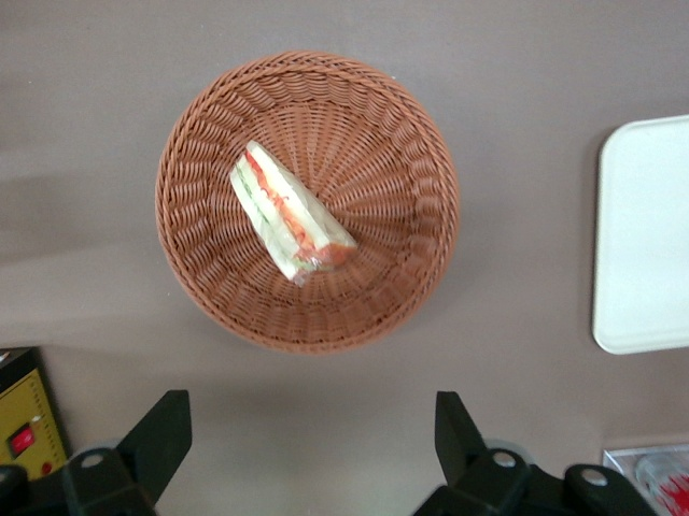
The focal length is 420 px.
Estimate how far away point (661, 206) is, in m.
0.46
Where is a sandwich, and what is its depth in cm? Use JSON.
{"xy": [289, 215], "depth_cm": 35.2}
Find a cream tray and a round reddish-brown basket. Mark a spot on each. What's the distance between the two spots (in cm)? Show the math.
Cream tray: at (646, 238), depth ≈ 46.5 cm
Round reddish-brown basket: at (206, 270), depth ≈ 43.8 cm
Offset across the image ≈ 48.5 cm
Depth offset = 46.5 − 43.8 = 2.7 cm
Total distance = √(offset across the image² + depth offset²) = √(48.5² + 2.7²) = 48.6 cm
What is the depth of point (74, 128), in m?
0.43
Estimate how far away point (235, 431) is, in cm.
53.2
